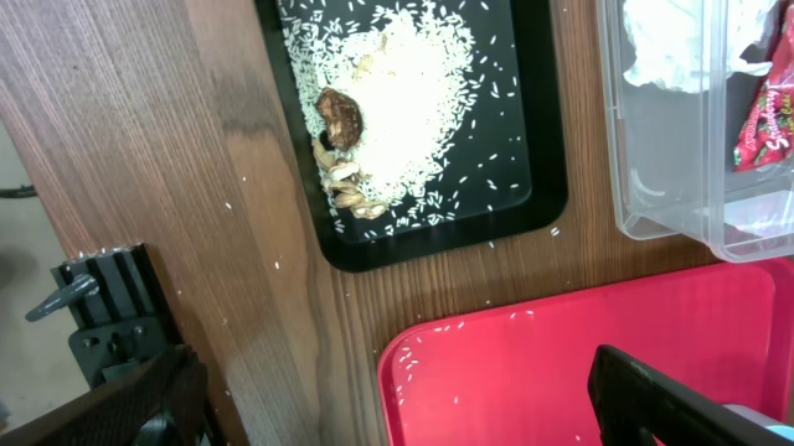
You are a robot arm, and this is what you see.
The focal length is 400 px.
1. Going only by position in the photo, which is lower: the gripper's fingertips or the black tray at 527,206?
the gripper's fingertips
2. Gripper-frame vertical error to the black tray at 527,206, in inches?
down: 2.5 inches
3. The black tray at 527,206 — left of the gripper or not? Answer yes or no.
no
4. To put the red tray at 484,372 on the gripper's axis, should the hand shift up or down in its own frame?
down
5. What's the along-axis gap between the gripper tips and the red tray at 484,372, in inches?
about 8.2 inches
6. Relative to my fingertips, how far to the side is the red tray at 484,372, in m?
right: 0.082 meters
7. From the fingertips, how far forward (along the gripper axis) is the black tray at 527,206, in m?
about 0.241 meters
